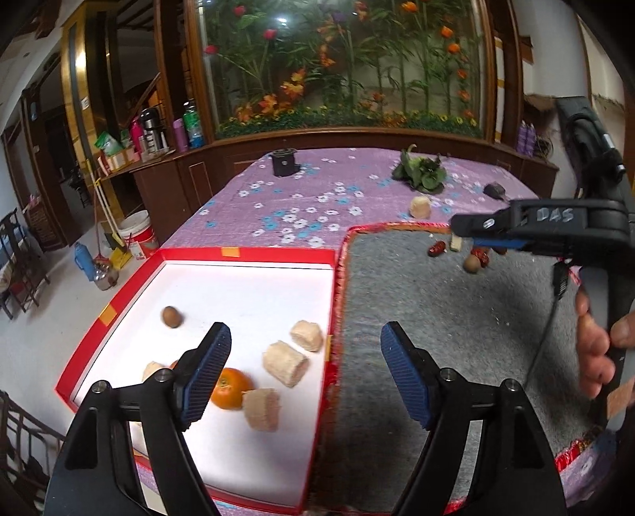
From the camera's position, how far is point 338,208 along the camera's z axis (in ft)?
1.41

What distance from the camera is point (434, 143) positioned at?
3.925 ft

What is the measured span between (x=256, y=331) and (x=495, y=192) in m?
0.58

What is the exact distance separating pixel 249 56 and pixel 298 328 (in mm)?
1575

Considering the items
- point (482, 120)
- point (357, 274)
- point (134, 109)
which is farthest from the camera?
point (134, 109)

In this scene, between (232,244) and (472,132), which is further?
(472,132)

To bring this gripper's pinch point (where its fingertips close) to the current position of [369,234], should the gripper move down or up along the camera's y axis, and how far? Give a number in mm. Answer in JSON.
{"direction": "up", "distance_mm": 71}

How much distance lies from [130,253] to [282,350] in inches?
86.37

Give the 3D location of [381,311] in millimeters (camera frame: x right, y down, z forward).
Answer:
(78, 52, 236)

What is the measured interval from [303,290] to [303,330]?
0.08m

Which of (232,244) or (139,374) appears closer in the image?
(139,374)

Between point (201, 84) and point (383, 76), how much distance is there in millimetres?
1104

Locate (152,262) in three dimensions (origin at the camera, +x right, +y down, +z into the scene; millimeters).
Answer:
(-224, 3, 311)

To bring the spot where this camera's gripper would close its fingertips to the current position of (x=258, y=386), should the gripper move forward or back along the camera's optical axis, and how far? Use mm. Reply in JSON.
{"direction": "forward", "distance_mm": 50}

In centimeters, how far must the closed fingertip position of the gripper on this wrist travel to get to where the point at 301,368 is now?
6.9

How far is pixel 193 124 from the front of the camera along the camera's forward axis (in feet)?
4.12

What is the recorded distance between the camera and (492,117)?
1.01 m

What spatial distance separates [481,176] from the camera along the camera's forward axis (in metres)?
0.54

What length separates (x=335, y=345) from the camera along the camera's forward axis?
20.8cm

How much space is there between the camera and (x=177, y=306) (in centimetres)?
26.2

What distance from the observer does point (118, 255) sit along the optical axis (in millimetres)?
1759

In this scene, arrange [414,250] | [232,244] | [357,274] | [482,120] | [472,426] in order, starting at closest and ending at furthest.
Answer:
[472,426] < [357,274] < [414,250] < [232,244] < [482,120]

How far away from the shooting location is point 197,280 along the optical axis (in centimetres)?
30.0

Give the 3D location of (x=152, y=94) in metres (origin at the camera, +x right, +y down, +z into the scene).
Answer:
(-1.236, -1.344, 1.353)

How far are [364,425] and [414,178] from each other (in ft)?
1.51

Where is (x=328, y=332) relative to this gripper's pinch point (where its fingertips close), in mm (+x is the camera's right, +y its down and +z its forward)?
(21, 28, 74)
